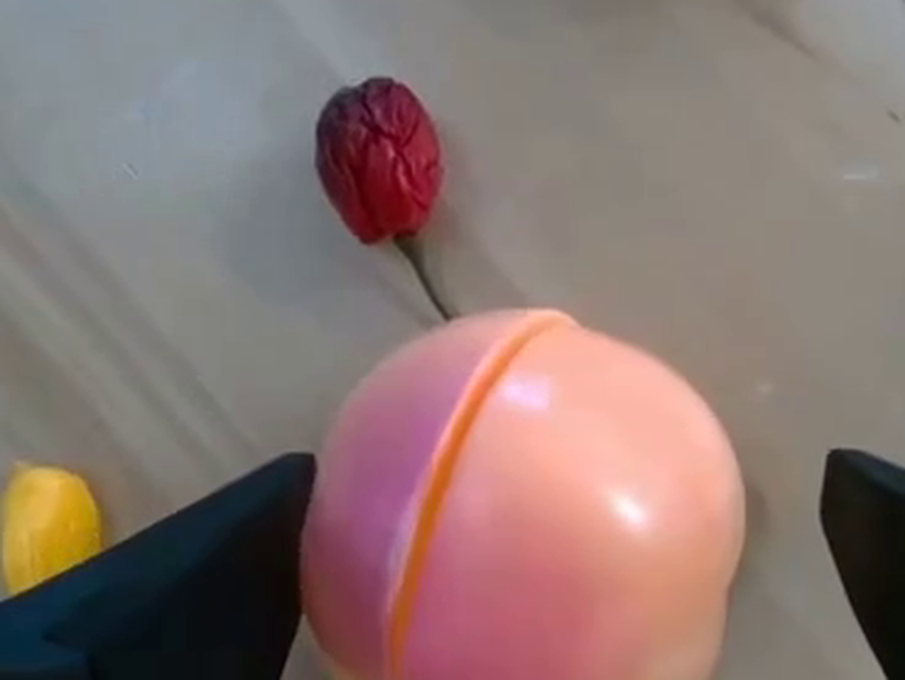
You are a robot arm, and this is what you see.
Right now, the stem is 4.3 centimetres from the gripper tips.
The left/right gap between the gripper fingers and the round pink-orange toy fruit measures 0.9 centimetres to the left.
